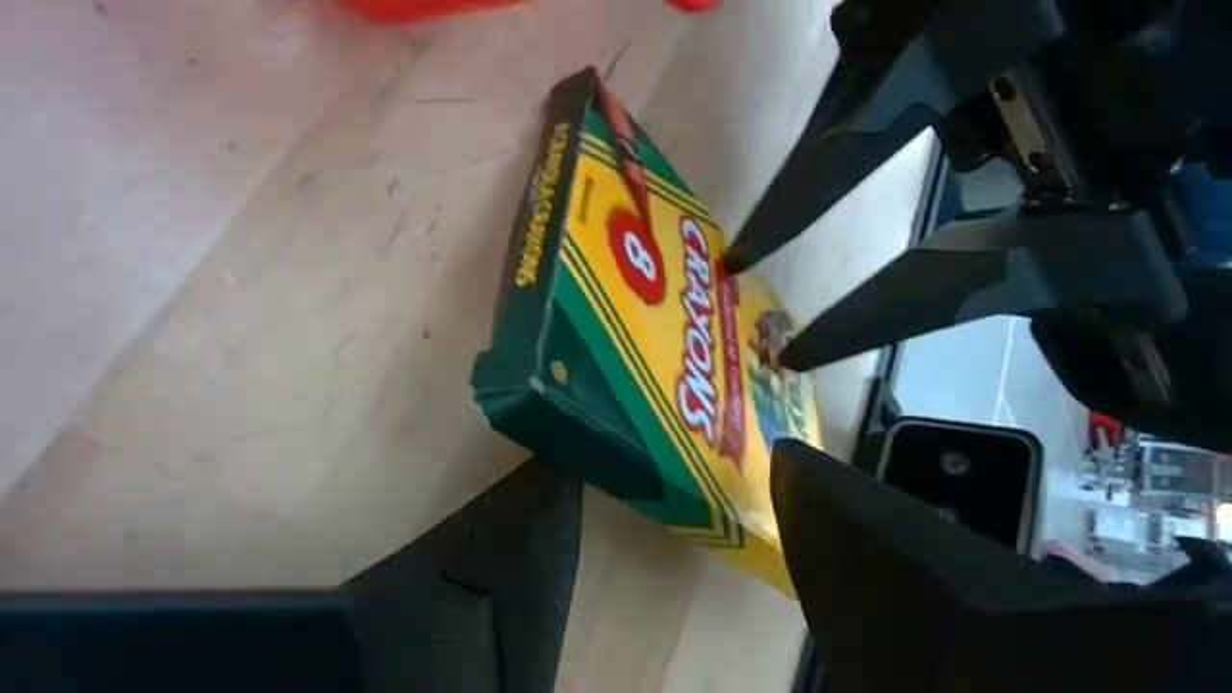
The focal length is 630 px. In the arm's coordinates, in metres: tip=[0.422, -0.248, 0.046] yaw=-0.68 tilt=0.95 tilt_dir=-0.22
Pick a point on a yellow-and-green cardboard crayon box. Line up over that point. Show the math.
Yellow-and-green cardboard crayon box: pixel (655, 328)
Spot straight below the gripper: (678, 459)
Gap right in the picture ≈ -0.004 m
Gap up in the picture ≈ 0.022 m
Picture right, in the arm's axes = (cos(yaw), sin(yaw)) = (cos(-0.68), sin(-0.68)) = (0.778, -0.629)
Picture up, in the arm's axes = (-sin(yaw), cos(yaw)) = (0.629, 0.778)
Move = gap right × picture right + gap up × picture up = -0.004 × (0.778, -0.629) + 0.022 × (0.629, 0.778) = (0.011, 0.020) m
Goal = tip + move = (0.422, -0.248) + (0.011, 0.020) = (0.433, -0.228) m
Distance to move = √(0.011² + 0.020²) = 0.023 m
Lined up before the move (within 0.02 m)? 0.023 ≥ 0.02, so no
